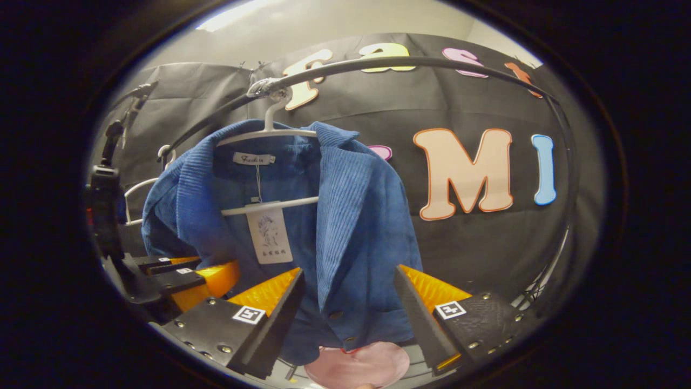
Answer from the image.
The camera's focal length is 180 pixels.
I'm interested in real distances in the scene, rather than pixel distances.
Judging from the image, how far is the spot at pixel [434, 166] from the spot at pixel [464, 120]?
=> Straight line: 20.7 centimetres.
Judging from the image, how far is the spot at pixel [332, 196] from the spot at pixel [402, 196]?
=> Straight line: 12.0 centimetres.
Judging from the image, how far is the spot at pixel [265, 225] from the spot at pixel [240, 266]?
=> Straight line: 7.1 centimetres.
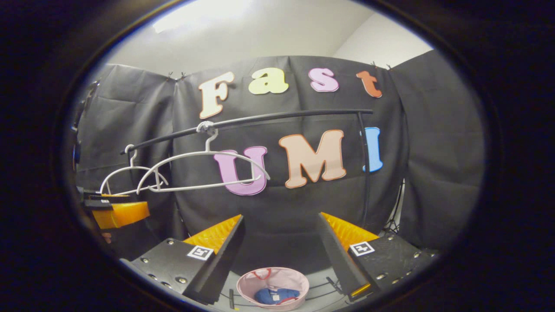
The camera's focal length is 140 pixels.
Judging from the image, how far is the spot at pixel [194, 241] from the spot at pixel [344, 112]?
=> Straight line: 46.8 centimetres.
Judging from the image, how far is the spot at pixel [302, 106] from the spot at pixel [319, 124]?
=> Straight line: 14.7 centimetres.
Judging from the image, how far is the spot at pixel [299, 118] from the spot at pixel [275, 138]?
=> Straight line: 17.3 centimetres.
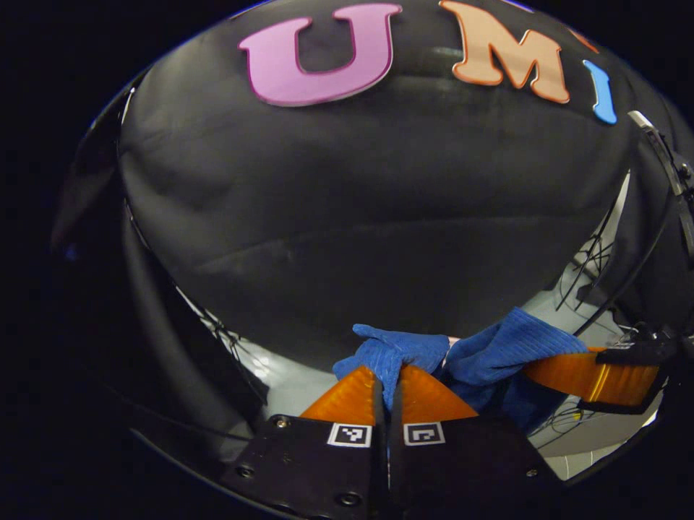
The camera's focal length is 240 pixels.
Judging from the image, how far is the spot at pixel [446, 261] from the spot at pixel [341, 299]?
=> Straight line: 27.0 centimetres.
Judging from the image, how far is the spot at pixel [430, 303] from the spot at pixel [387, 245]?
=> Straight line: 24.1 centimetres.
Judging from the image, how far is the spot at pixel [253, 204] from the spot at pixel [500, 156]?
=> Straight line: 48.9 centimetres.
